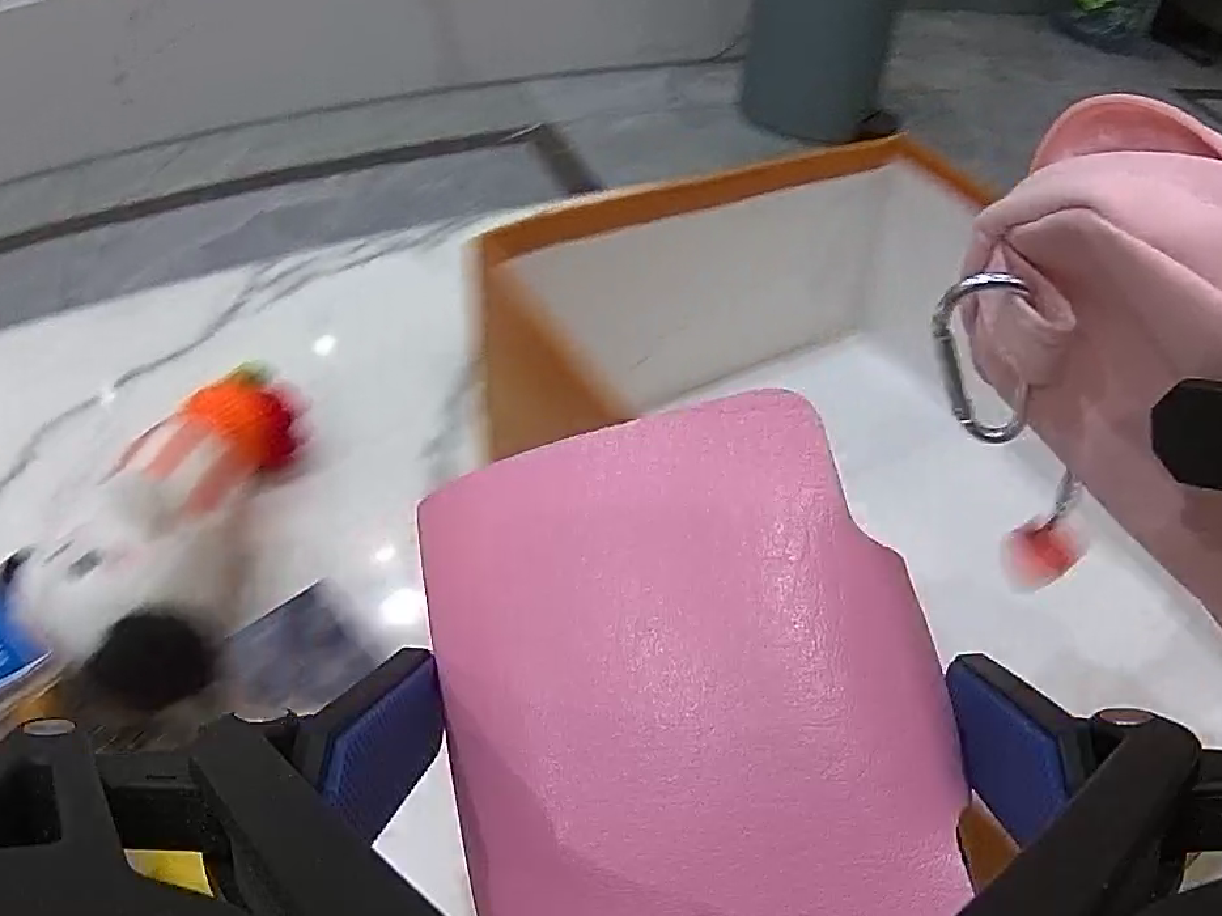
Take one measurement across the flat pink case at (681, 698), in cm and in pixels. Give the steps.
Actual span ≈ 7.4 cm
Opposite edges: (449, 737), (937, 656)
Span in pixels = sqrt((937 - 449)^2 + (737 - 656)^2) = 495 px
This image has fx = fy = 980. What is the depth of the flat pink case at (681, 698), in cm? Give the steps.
Depth = focal length * actual span / span in pixels = 980 * 7.4 / 495 = 14.7 cm
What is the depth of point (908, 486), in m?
0.43
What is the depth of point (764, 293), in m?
0.43
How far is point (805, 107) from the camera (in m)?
1.55
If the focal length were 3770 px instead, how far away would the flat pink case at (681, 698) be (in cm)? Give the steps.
Depth = focal length * actual span / span in pixels = 3770 * 7.4 / 495 = 56.4 cm
